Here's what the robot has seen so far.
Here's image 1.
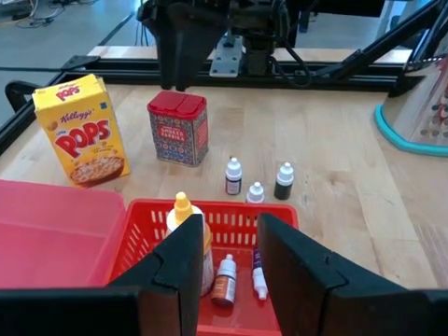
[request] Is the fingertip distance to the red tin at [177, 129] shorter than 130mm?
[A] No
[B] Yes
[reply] [A]
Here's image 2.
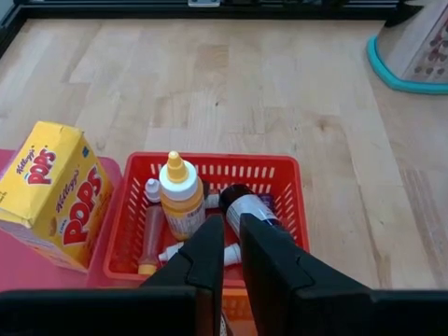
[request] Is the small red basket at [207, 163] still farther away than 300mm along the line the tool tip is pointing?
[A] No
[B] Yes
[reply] [A]
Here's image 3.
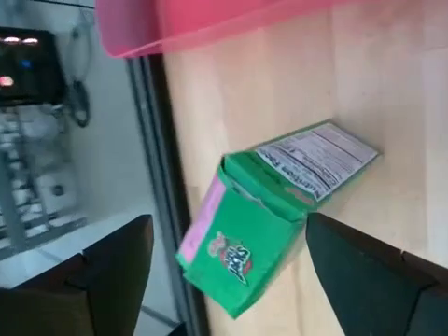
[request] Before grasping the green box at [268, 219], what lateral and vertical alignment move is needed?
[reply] 14mm right, then 3mm up.
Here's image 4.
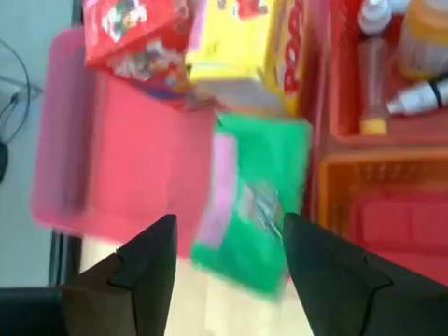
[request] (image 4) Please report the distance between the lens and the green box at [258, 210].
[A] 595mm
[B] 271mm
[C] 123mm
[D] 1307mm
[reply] [C]
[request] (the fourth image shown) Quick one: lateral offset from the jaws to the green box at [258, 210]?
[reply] 13mm right.
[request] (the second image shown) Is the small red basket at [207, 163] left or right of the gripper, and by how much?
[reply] 4mm left.
